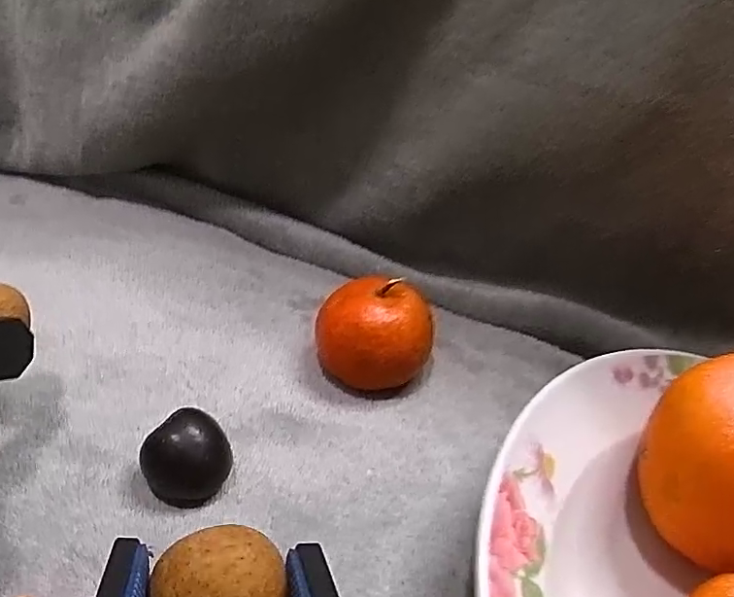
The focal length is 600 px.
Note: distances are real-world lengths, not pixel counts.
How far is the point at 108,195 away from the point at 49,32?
97mm

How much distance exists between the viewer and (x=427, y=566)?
0.156 m

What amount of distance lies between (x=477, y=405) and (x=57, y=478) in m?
0.143

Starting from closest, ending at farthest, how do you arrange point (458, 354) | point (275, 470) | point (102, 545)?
1. point (102, 545)
2. point (275, 470)
3. point (458, 354)

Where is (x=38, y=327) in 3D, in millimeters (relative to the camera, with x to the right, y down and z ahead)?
(-131, 8, 214)

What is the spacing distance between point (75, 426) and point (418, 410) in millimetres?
117

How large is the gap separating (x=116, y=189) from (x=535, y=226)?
211 mm

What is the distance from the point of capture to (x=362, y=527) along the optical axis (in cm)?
16.4

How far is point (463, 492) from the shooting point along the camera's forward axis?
6.98 inches

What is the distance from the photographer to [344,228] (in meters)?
0.277

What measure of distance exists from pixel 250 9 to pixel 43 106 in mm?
150

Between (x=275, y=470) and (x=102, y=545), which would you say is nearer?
(x=102, y=545)

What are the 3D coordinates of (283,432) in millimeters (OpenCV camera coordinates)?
(-27, 43, 188)

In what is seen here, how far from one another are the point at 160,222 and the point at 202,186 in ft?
0.096

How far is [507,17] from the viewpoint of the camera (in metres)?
0.193

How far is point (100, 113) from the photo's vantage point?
0.851 ft

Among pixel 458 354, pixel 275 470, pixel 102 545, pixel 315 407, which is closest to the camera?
pixel 102 545

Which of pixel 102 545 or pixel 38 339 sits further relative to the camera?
pixel 38 339

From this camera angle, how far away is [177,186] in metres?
0.290

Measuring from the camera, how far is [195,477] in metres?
0.158

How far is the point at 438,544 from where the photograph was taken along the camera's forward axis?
16.2cm

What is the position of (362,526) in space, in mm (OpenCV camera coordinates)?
(0, 65, 164)

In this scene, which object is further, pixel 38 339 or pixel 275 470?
pixel 38 339
